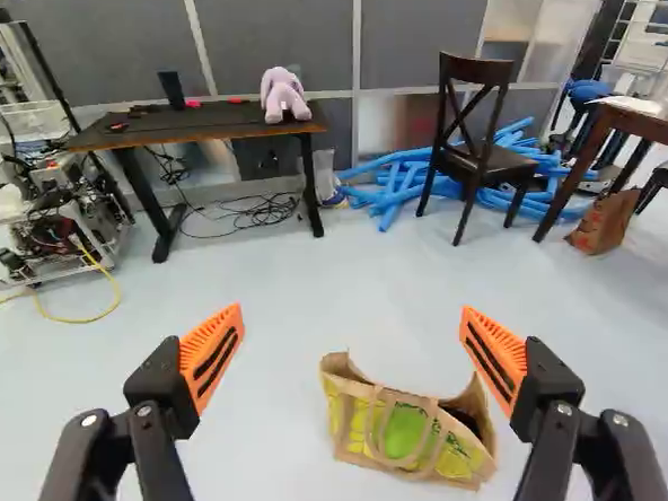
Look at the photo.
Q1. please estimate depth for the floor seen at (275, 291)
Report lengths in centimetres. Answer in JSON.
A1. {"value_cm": 133.1}

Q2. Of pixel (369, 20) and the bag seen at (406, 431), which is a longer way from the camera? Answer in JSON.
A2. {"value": "pixel (369, 20)"}

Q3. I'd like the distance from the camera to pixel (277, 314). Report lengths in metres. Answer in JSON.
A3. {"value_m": 1.226}

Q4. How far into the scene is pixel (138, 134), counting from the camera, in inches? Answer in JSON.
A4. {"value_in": 46.6}

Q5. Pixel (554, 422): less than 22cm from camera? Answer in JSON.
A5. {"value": true}

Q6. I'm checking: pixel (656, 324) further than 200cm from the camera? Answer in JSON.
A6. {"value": false}

